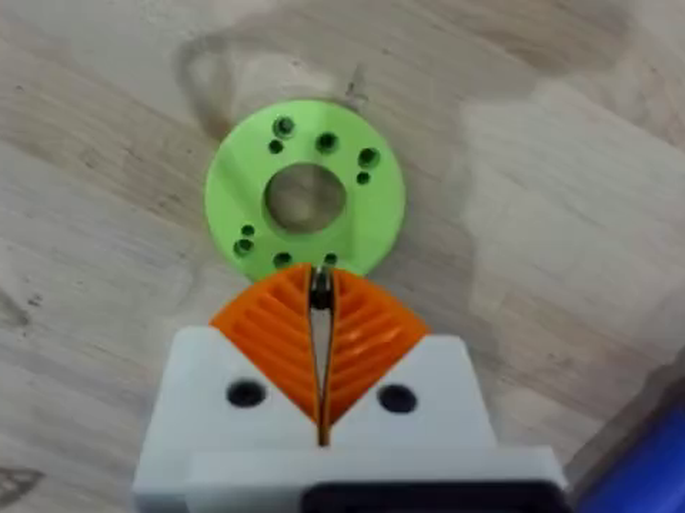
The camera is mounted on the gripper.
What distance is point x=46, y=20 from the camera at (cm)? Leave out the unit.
21.4
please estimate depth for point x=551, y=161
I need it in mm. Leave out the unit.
254
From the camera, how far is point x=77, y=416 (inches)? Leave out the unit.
11.2
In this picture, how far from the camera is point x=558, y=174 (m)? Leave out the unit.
0.257
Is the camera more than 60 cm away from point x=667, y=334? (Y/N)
N
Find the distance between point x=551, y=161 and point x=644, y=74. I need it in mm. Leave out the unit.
53
